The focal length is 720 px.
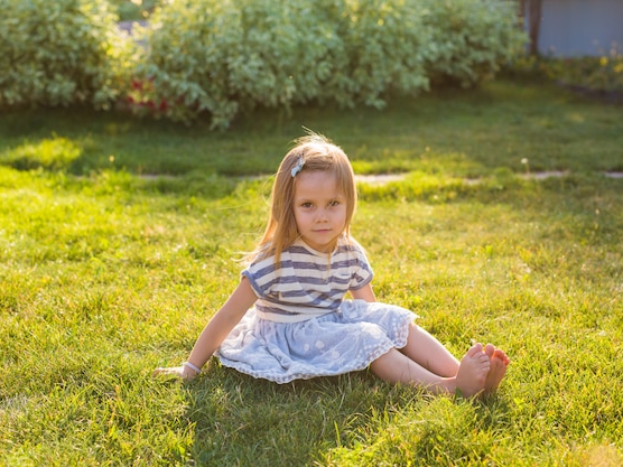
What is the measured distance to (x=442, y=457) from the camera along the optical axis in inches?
82.8

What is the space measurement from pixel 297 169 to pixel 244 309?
0.56 metres

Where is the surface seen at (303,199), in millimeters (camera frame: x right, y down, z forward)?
(-31, -123, 2635)

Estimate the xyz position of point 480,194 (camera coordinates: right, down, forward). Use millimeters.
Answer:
(1293, -301, 5512)

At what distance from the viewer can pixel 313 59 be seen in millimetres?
8211

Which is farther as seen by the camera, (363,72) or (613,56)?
(613,56)

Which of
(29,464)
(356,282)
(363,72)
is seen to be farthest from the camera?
(363,72)

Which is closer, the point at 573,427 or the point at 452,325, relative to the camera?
the point at 573,427

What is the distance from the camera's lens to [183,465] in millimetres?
2144

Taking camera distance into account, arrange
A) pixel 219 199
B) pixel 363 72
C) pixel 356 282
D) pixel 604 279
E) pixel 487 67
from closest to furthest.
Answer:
pixel 356 282, pixel 604 279, pixel 219 199, pixel 363 72, pixel 487 67

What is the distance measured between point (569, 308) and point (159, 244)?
2.32 metres

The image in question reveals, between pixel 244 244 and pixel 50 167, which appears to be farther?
pixel 50 167

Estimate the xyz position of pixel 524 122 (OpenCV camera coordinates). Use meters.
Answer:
(2.65, -1.38, 8.93)

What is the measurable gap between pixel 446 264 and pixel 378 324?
4.47 ft

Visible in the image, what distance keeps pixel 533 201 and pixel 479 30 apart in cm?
602

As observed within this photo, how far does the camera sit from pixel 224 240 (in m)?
4.37

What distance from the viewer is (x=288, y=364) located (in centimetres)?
260

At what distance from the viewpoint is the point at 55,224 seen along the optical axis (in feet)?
14.8

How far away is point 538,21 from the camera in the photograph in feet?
49.3

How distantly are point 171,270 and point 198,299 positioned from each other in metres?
0.51

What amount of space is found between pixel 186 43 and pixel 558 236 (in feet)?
15.7

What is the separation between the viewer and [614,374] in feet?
8.52

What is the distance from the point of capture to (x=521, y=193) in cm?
551
